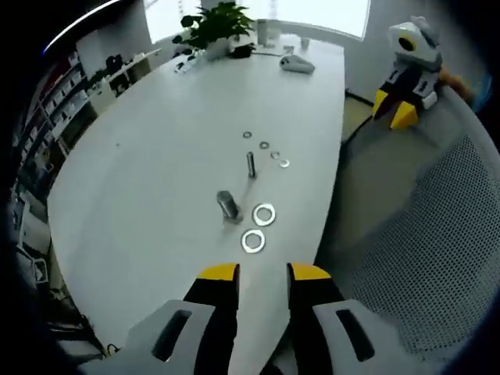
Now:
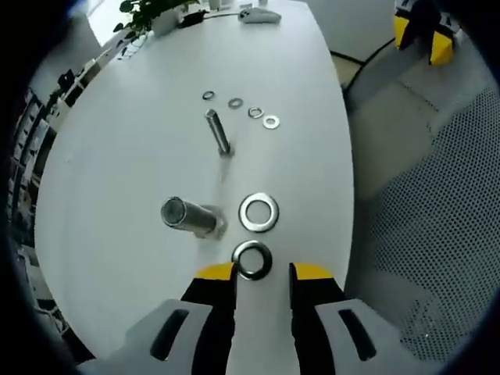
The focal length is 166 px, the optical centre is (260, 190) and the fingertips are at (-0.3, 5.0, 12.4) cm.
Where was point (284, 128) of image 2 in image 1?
[291, 169]
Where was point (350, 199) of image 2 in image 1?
[323, 220]
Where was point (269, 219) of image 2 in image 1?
[270, 219]
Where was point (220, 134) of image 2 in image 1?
[252, 165]
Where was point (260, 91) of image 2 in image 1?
[283, 138]
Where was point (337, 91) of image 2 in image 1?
[337, 146]
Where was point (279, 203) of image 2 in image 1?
[277, 212]
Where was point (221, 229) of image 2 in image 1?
[239, 218]
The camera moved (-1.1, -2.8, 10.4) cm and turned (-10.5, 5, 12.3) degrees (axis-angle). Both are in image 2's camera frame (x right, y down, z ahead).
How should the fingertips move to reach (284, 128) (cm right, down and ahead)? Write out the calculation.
Match in image 1: (291, 169)
Lens distortion: small
Corrected for the turn = (291, 169) rotated by (10.5, -5, -12.3) degrees = (269, 133)
Parallax in x = 269 - 284 = -15 px
Pixels from centre = 269 - 260 = 9 px
Depth = (focal length · move right - pixels from centre · move ahead) / parallax = (166 · (-1.1) - 9 · 10.4) / (-15) = (-182.6 - 93.6) / (-15) = -276.2 / (-15) = 18.4 cm
Right of the camera ≈ 2.9 cm
Down from the camera ≈ -7.3 cm
From the fingertips = (right, down, depth) - fingertips = (2.9, -7.3, 18.4) - (-0.3, 5.0, 12.4) = (3.2, -12.3, 6.0) cm
Is that point where the fingertips would close? no
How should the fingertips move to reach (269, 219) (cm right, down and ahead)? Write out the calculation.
Match in image 1: (270, 219)
Lens distortion: too large to triangulate
Depth ≈ 14.8 cm
Right of the camera = (x - centre x) · depth / focal length = (269 - 260) · 14.8 / 166 = 0.8 cm
Down from the camera = (y - centre y) · depth / focal length = (219 - 190) · 14.8 / 166 = 2.6 cm
From the fingertips = (right, down, depth) - fingertips = (0.8, 2.6, 14.8) - (-0.3, 5.0, 12.4) = (1.1, -2.4, 2.4) cm
Is that point where the fingertips would close? no
